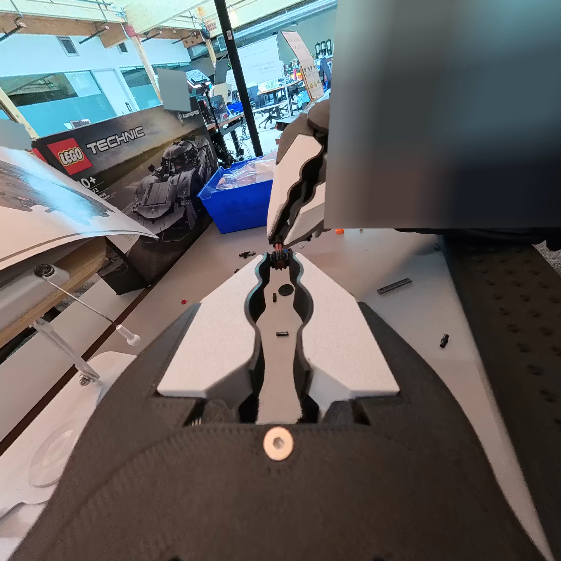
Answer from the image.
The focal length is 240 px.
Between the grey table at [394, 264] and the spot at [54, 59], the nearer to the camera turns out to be the grey table at [394, 264].
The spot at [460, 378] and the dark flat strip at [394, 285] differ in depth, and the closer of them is the spot at [460, 378].
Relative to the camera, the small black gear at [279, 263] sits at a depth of 143 mm.
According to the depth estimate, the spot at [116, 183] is 395 mm from the camera.
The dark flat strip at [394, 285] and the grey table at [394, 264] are 54 mm apart.
